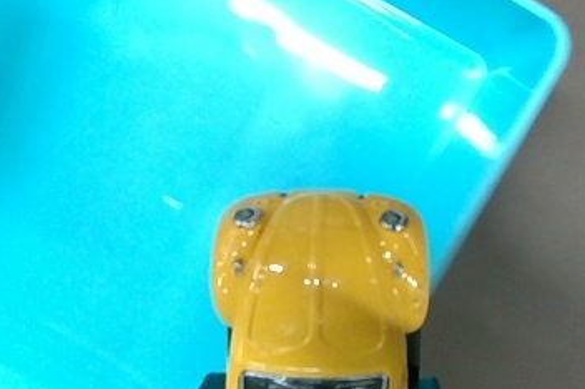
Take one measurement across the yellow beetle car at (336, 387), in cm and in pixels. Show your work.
Actual size: about 3.8 cm
Edges: (226, 387), (408, 387)
Apparent size = 408 - 226 = 182 px
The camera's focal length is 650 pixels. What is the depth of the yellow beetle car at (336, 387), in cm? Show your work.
Depth = focal length * actual size / apparent size = 650 * 3.8 / 182 = 13.6 cm
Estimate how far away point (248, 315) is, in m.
0.135
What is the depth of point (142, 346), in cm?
35.2
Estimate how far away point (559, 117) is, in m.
0.336
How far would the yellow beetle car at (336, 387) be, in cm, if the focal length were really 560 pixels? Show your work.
Depth = focal length * actual size / apparent size = 560 * 3.8 / 182 = 11.7 cm
